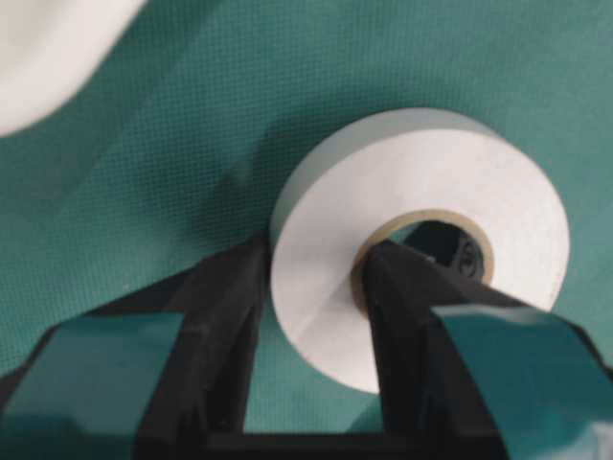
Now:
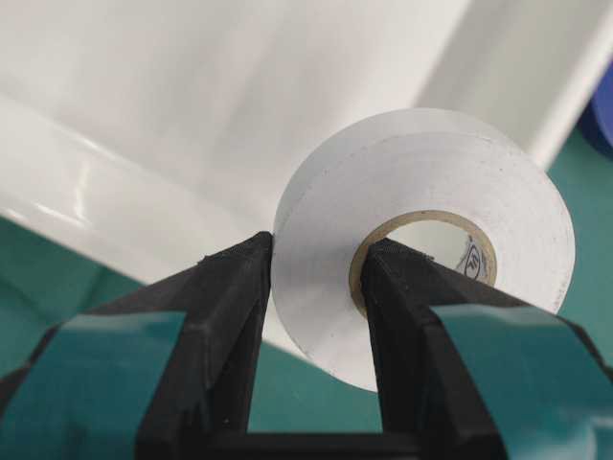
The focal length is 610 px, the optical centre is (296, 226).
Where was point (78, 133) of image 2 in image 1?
out of view
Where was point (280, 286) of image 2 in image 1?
moved
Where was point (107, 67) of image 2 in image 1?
out of view
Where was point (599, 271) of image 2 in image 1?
[412, 74]
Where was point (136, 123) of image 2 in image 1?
out of view
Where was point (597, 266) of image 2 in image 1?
[410, 64]
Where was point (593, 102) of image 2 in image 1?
out of view
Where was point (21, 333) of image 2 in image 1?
out of view
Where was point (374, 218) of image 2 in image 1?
moved
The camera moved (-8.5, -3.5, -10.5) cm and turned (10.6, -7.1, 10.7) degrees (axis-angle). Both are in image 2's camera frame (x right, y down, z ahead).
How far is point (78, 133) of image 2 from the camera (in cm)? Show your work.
Same point in image 1: out of view, so can't triangulate
Depth by eye ~ 22.1 cm
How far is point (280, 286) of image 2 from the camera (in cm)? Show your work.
Same point in image 1: it moved, so can't triangulate
Depth by eye ~ 13.9 cm
